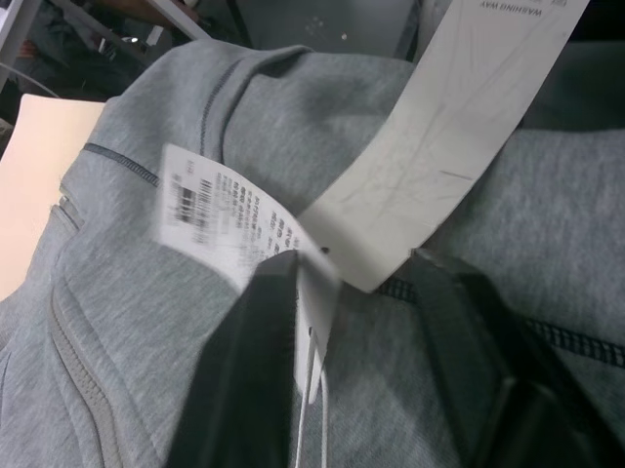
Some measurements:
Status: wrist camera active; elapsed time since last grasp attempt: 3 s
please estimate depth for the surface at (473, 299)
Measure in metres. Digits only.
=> 0.072
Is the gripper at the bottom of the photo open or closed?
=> The gripper is open.
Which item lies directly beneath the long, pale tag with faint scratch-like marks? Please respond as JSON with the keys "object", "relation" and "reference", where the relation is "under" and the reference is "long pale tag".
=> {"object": "grey fabric garment", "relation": "under", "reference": "long pale tag"}
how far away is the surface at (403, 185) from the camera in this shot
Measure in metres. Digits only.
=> 0.131
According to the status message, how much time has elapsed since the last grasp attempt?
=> The elapsed time since the last grasp attempt is 3 s.
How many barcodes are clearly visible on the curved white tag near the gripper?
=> One barcode
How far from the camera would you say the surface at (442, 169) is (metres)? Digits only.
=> 0.127
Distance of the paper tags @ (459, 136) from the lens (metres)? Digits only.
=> 0.128
